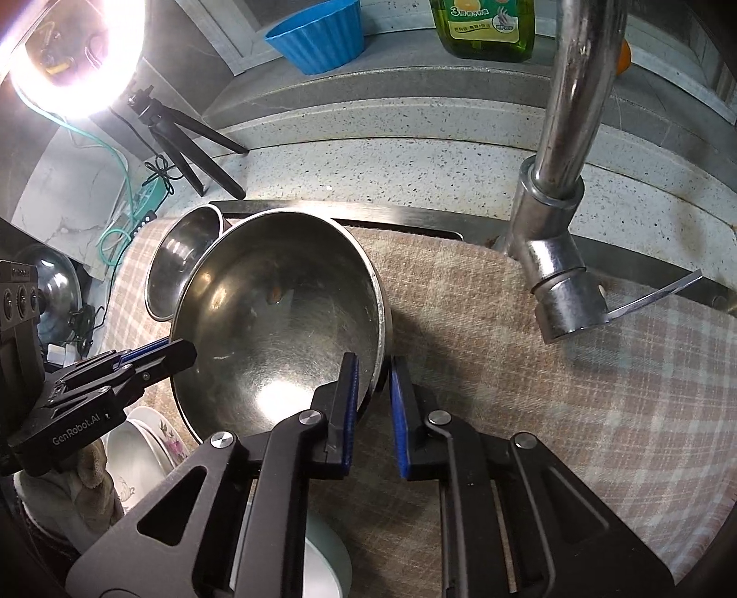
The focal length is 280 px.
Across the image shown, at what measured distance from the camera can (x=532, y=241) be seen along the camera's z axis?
0.452 feet

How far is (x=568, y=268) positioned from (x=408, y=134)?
222 millimetres

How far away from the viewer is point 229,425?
0.144 meters

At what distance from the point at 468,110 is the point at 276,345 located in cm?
25.5

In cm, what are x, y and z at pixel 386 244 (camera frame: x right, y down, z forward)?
(1.2, -3.4, 20.6)

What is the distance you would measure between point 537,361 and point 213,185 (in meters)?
0.461

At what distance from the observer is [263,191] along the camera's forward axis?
0.321 meters

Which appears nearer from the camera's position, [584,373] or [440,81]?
[584,373]

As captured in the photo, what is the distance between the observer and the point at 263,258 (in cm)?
17.2

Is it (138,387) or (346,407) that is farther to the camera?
(138,387)

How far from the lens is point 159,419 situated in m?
0.194

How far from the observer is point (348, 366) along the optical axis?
0.106 metres

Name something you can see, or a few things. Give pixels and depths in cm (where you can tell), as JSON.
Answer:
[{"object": "floral plate", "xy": [148, 442], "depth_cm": 15.8}, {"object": "large steel bowl", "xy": [281, 318], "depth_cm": 17.2}, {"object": "white dish", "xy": [327, 557]}, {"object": "chrome faucet", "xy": [567, 193], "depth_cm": 10.1}]

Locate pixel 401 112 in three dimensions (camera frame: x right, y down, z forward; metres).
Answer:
(0.031, -0.179, 0.243)

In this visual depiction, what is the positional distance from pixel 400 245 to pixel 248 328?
0.396ft

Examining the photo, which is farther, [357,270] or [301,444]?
[357,270]

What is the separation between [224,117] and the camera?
0.317 m

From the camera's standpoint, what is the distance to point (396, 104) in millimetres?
236
